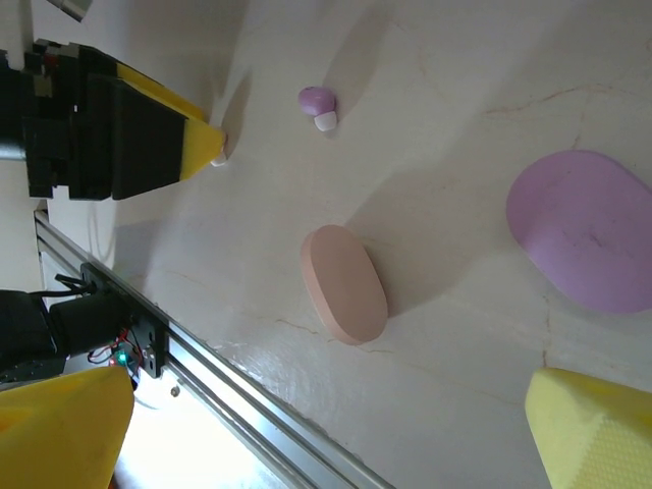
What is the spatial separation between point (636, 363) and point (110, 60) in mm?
306

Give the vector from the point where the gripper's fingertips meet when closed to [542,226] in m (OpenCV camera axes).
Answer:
(0.075, -0.040, 0.045)

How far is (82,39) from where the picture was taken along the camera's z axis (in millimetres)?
420

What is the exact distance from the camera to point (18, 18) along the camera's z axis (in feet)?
0.599

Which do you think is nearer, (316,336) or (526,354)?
(526,354)

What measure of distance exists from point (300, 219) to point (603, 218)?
165mm

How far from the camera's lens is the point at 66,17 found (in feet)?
1.430

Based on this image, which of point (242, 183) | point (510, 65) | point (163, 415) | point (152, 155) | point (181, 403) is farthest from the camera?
point (163, 415)

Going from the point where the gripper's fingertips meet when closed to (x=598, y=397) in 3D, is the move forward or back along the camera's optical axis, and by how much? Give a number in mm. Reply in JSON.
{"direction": "back", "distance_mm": 20}

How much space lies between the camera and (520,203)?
0.144 meters

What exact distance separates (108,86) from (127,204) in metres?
0.246

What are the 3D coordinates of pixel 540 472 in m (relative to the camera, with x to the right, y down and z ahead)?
(0.099, 0.104, 0.181)

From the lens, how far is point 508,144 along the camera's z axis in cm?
16.6

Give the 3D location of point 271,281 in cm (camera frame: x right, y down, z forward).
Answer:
(-3.7, 2.6, 28.3)

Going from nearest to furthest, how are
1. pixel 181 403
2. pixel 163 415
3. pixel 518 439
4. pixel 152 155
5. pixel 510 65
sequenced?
pixel 510 65, pixel 518 439, pixel 152 155, pixel 181 403, pixel 163 415

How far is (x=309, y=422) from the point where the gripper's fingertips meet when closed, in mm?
211

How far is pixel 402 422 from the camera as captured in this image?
228mm

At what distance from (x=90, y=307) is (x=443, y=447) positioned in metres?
0.390

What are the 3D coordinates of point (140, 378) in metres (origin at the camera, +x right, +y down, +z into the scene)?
(-0.220, 0.160, 0.475)

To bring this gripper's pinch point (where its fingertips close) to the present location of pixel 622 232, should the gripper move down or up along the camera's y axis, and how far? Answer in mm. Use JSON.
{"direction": "up", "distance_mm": 37}

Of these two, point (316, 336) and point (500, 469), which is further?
point (316, 336)

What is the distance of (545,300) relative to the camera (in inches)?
6.58

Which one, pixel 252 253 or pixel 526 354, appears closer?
pixel 526 354

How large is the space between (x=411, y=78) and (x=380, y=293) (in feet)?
0.343

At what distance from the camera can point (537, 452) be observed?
0.180m

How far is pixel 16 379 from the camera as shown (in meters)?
0.371

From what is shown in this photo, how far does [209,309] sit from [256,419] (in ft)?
0.327
